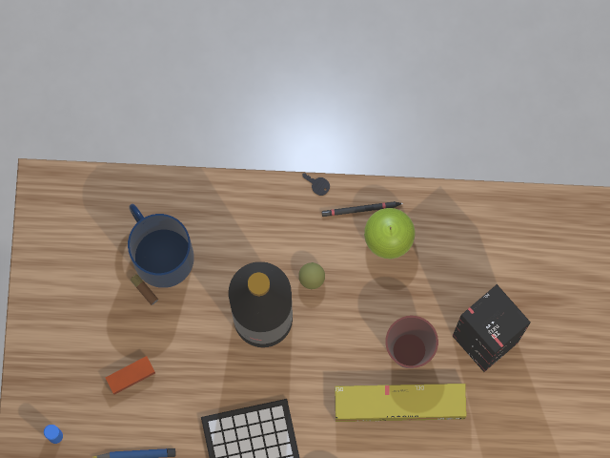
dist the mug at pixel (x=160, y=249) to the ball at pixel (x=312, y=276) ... 0.23 m
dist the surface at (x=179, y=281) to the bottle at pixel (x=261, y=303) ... 0.30 m
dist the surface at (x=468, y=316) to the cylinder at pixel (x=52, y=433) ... 0.63 m
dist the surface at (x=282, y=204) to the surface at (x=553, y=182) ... 1.01 m
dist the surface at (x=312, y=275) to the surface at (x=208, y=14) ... 1.12 m
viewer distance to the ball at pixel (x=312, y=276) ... 3.41 m
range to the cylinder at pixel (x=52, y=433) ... 3.35 m
